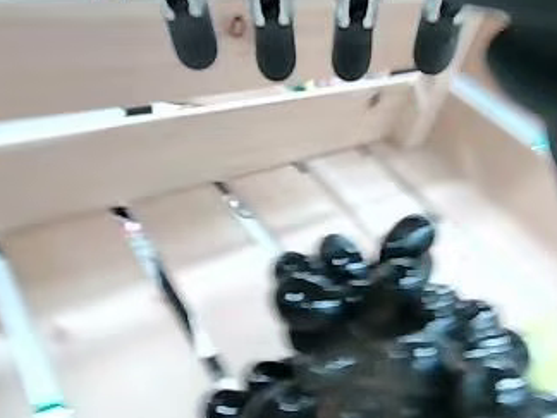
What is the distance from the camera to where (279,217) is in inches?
13.06

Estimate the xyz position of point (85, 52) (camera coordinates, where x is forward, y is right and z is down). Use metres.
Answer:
(0.254, -0.085, -0.069)

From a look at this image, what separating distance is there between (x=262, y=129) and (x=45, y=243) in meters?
0.135

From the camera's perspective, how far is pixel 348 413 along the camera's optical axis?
141mm

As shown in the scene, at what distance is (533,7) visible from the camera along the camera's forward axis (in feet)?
0.175

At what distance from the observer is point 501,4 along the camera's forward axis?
5.7cm

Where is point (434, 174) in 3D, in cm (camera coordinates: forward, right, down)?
(38.6, 11.5, -2.5)

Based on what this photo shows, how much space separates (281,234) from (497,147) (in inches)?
6.51

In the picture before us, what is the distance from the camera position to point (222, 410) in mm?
187

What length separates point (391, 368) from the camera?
5.43 inches

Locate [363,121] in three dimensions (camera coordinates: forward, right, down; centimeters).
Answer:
(38.1, 6.1, -6.3)

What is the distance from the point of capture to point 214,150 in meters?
0.325

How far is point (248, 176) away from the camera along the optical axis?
35.4 cm

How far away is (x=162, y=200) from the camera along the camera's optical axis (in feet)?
1.068
